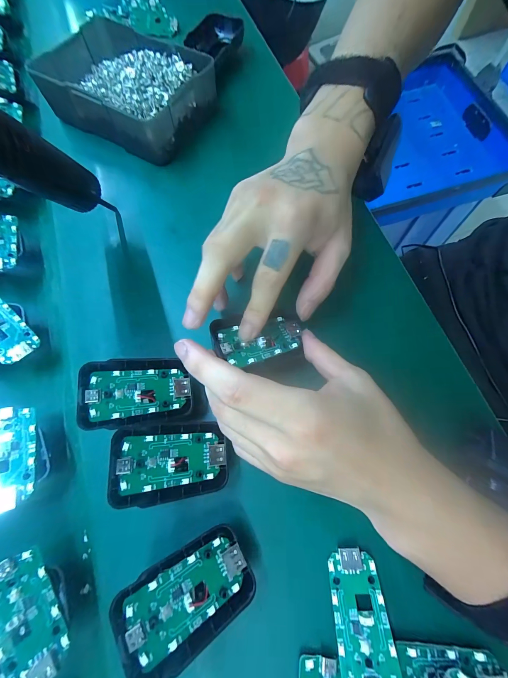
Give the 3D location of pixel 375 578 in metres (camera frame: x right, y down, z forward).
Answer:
(0.075, 0.148, 0.170)

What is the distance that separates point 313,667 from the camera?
15.7cm

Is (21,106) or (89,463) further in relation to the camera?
(21,106)

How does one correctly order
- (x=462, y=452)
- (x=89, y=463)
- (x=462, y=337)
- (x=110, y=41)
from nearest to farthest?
1. (x=462, y=452)
2. (x=89, y=463)
3. (x=462, y=337)
4. (x=110, y=41)

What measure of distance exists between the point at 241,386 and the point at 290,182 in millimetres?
135

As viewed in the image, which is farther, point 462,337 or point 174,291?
point 462,337

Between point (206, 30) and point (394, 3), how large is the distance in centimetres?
25.7

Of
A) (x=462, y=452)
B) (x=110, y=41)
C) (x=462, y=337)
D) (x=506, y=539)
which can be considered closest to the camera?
(x=506, y=539)

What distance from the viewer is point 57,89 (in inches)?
10.73

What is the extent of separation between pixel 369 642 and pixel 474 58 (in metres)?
1.700

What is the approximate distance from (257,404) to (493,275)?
29.1 cm

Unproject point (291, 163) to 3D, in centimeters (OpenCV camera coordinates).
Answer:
(2.6, -12.2, 19.1)

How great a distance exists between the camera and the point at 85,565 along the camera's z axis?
186mm

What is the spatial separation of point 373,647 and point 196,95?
46.6 cm

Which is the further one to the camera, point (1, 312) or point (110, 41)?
point (110, 41)

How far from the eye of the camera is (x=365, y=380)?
0.173 metres

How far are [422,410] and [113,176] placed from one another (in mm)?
368

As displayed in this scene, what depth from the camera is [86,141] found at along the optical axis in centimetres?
30.8

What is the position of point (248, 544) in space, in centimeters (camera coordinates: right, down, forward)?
(-0.4, 13.7, 18.4)

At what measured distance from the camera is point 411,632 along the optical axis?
166 millimetres

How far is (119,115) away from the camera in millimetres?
259

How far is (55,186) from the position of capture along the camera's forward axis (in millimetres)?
193

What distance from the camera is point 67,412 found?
0.219 m
